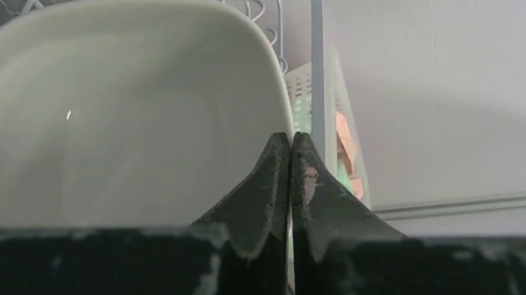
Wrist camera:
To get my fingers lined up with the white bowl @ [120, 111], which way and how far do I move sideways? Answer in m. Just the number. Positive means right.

-0.063

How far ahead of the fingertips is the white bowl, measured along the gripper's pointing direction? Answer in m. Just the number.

0.021

